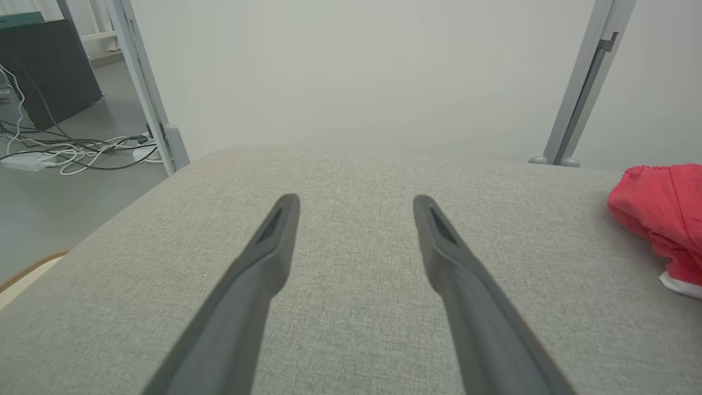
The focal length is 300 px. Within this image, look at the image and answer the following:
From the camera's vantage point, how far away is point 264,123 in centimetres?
78.6

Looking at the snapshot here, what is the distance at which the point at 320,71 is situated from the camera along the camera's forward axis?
670 mm

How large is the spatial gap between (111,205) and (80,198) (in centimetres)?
15.4

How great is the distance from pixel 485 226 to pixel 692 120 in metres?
0.653

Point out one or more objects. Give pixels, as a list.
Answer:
- floor (12, 216)

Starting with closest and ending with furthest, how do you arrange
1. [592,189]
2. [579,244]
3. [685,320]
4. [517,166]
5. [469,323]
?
1. [469,323]
2. [685,320]
3. [579,244]
4. [592,189]
5. [517,166]

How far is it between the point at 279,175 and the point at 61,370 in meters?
0.249

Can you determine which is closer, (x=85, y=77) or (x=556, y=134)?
(x=556, y=134)

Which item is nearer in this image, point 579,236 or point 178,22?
point 579,236

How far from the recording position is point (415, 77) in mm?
625

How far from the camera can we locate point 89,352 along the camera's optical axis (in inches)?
7.94

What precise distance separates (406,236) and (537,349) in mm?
214

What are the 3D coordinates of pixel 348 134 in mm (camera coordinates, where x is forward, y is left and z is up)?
(744, 4, 160)

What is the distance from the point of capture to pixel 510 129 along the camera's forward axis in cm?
63.6

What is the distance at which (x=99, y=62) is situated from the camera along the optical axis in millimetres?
2613

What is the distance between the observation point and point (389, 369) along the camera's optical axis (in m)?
0.180

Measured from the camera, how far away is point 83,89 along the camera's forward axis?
170.7 centimetres

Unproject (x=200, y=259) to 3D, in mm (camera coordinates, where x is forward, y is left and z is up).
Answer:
(264, 128, -53)
